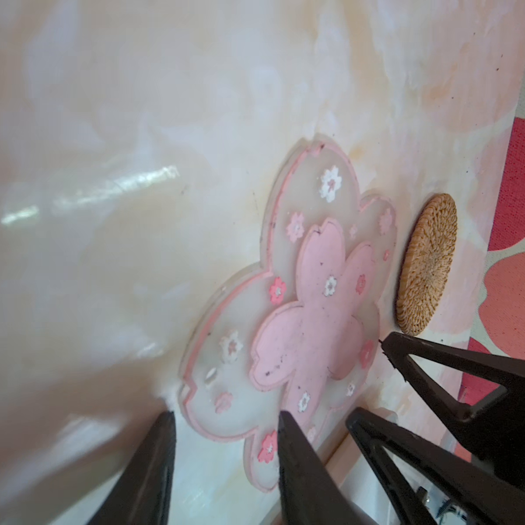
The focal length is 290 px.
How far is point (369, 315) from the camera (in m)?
0.180
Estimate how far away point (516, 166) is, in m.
0.391
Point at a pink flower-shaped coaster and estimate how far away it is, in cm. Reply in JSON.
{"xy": [282, 347], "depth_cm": 12.8}
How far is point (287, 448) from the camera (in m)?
0.077
